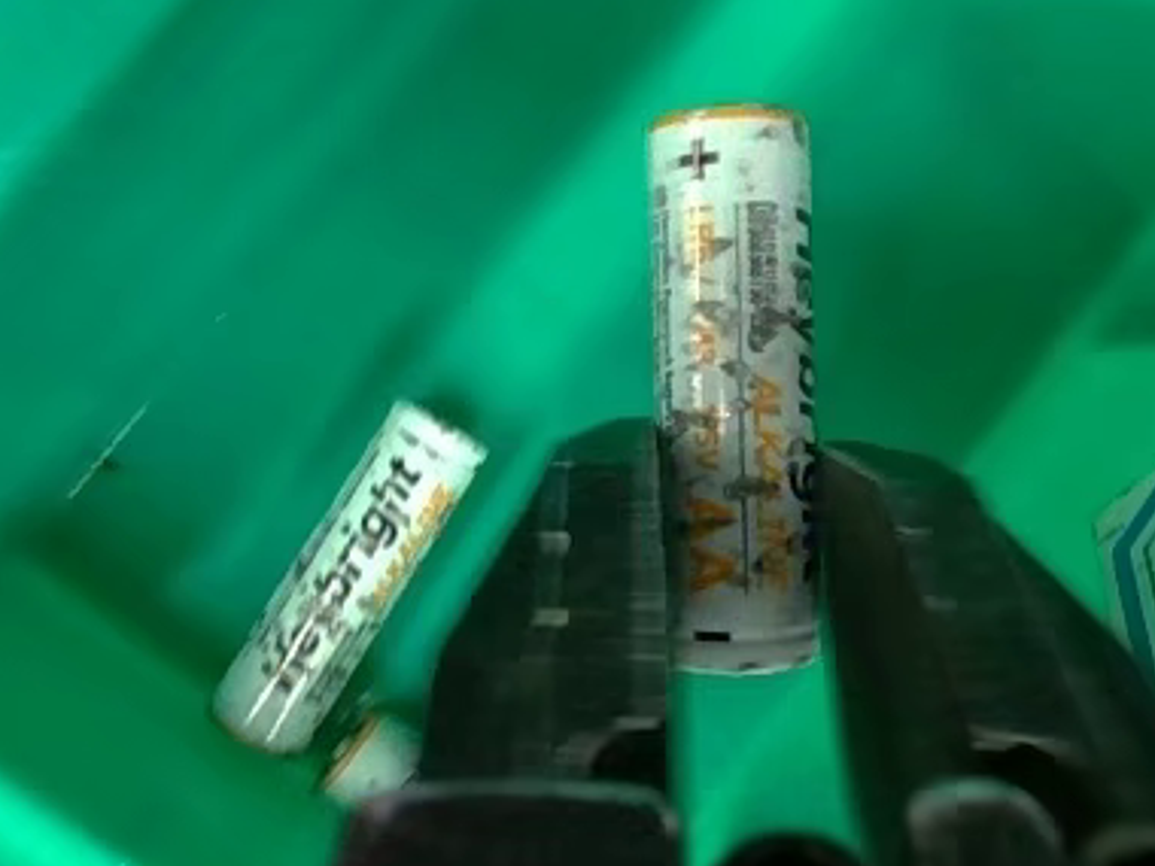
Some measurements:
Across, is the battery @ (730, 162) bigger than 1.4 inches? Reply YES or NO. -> NO.
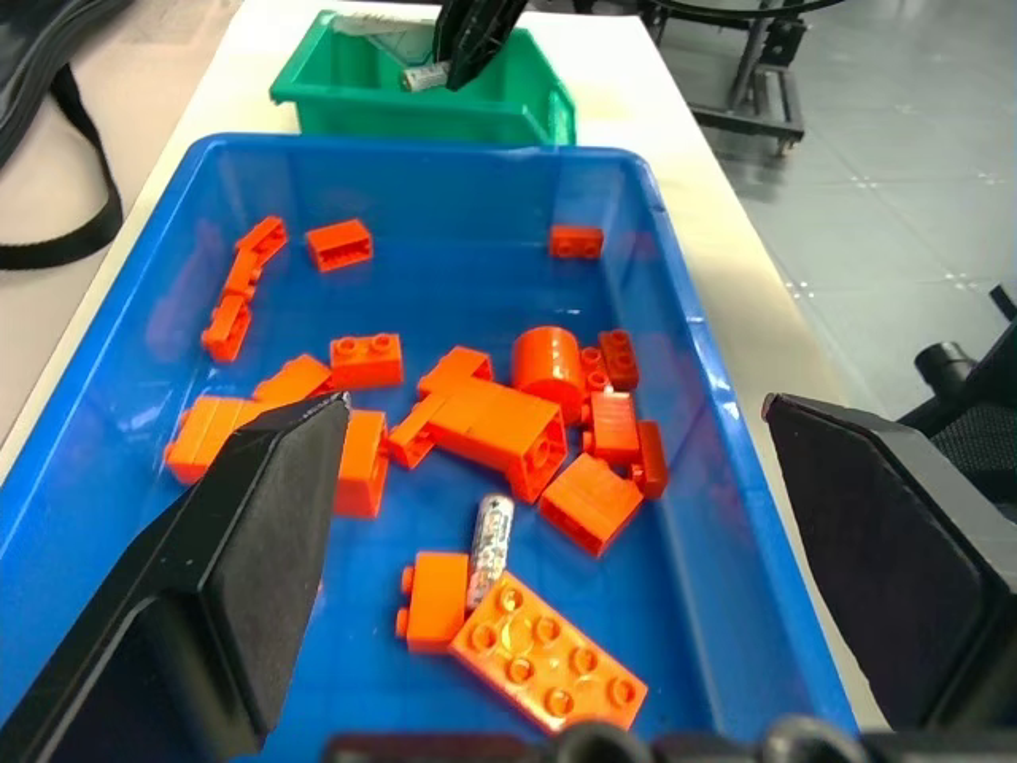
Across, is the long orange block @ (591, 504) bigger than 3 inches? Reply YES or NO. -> NO.
